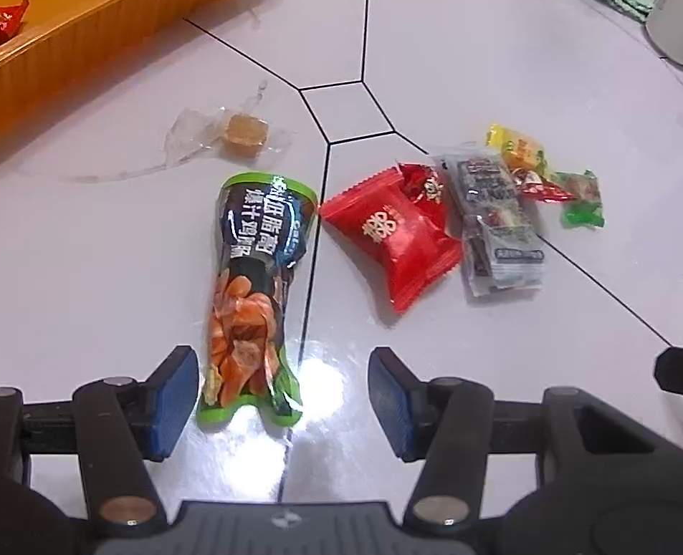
[INFO] the long green-and-black foil snack pouch at (x=256, y=283) camera range: 0.212 metres
[INFO] the puffy red pillow packet at (x=393, y=233) camera range: 0.241 metres
[INFO] the point at (x=643, y=364) camera range: 0.280 metres
[INFO] the point at (x=46, y=150) camera range: 0.244 metres
